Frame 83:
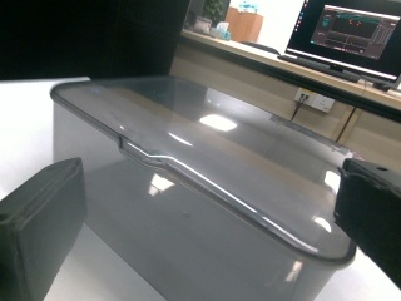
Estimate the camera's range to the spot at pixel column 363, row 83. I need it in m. Approximately 1.430 m.
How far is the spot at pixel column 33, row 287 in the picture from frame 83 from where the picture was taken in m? Approximately 0.059 m.
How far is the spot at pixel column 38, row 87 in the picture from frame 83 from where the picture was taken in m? Approximately 0.469 m.
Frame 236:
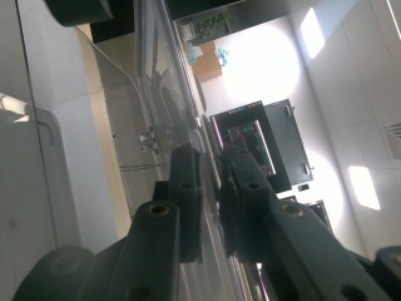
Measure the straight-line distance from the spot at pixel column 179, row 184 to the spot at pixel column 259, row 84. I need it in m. Approximately 4.120 m.
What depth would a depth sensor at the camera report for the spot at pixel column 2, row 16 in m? Approximately 0.126 m.
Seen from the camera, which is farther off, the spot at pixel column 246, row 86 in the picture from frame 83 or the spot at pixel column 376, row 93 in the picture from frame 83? The spot at pixel column 246, row 86 in the picture from frame 83.
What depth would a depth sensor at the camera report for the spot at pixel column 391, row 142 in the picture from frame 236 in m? Approximately 2.837 m.
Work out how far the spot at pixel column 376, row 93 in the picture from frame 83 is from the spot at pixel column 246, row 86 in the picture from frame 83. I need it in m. Approximately 0.599 m.
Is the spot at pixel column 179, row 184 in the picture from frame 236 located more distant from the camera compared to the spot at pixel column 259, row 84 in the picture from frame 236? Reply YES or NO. NO.
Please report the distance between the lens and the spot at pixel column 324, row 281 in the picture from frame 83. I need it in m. Approximately 0.135 m.
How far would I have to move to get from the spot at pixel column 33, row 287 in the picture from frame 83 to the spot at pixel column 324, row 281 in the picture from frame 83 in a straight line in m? Approximately 0.128 m.
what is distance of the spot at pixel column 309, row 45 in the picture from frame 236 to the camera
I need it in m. Approximately 3.760 m.
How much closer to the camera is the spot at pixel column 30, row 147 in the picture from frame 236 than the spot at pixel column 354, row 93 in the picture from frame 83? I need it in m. 0.721 m.
